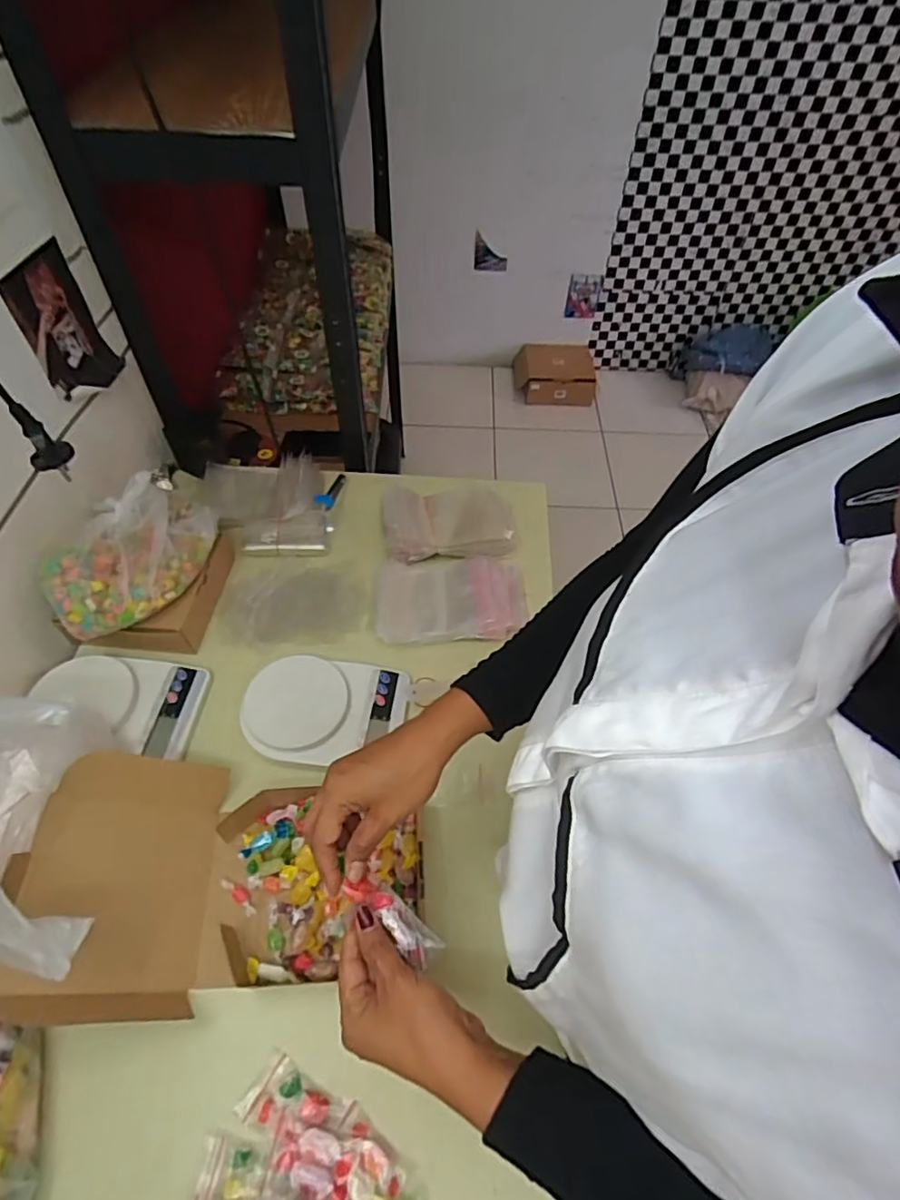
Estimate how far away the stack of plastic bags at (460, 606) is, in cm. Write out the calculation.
Endpoints: (374, 606), (526, 600)
Actual size ≈ 20.0 cm
Apparent size = √((526 - 374)² + (606 - 600)²) = 152 px
Focal length ≈ 590 px
Depth = focal length · actual size / apparent size = 590 · 20.0 / 152 = 77.6 cm
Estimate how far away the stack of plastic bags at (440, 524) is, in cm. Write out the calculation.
Endpoints: (381, 524), (515, 524)
Actual size ≈ 19.0 cm
Apparent size = 515 - 381 = 134 px
Depth = focal length · actual size / apparent size = 590 · 19.0 / 134 = 83.7 cm
